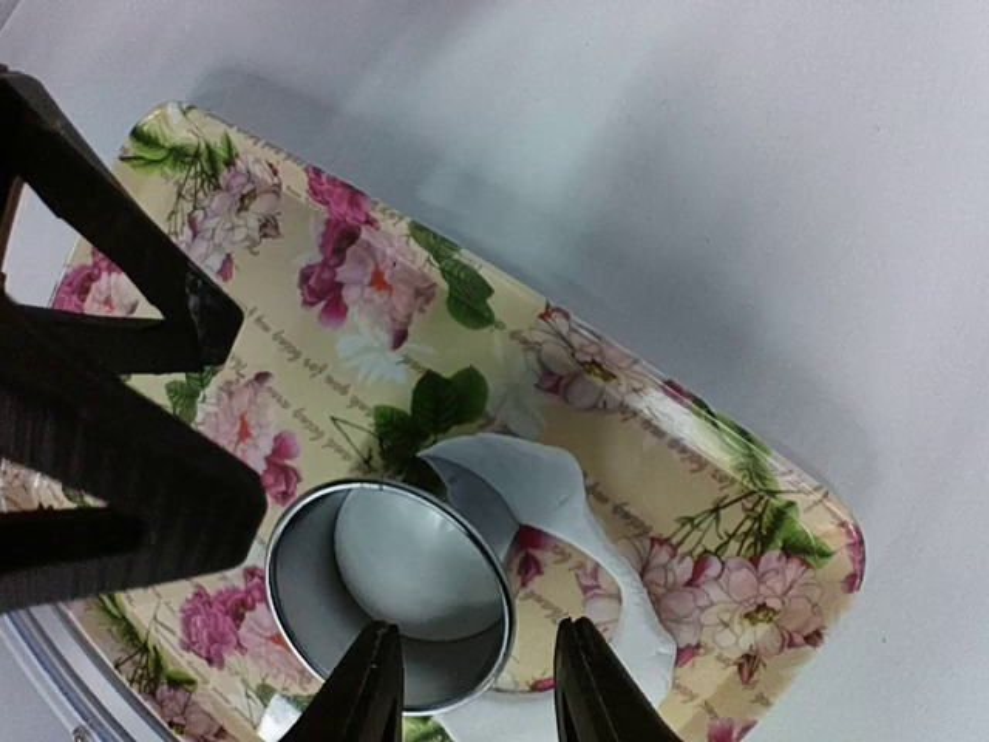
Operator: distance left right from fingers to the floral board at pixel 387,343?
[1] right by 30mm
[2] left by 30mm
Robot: [2]
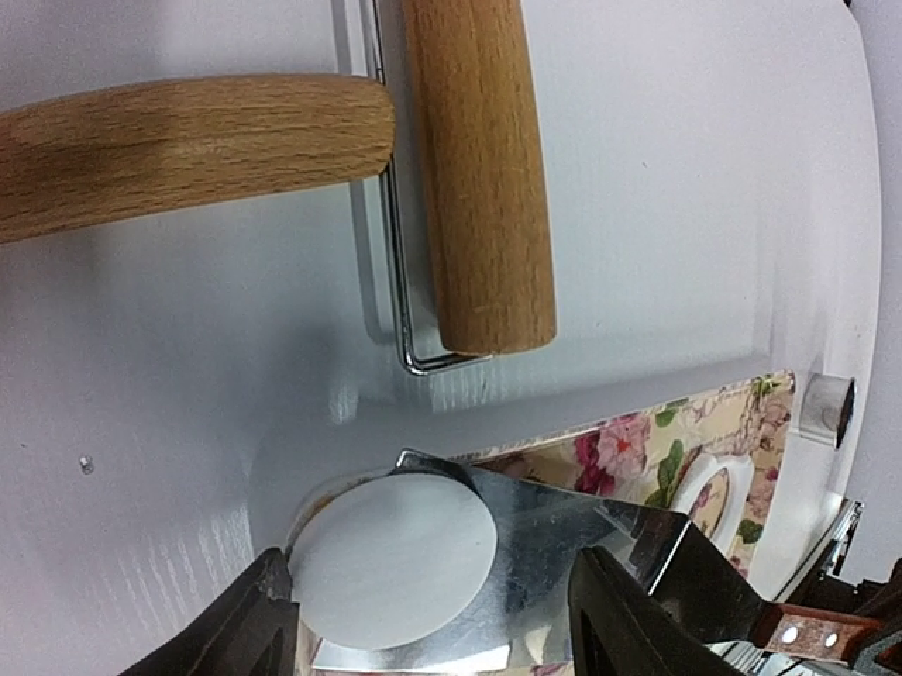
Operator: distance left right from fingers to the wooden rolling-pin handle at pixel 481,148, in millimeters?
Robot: Right by 9mm
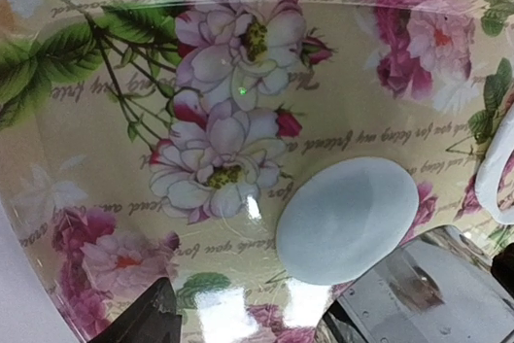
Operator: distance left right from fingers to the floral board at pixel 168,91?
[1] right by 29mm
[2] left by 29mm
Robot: [2]
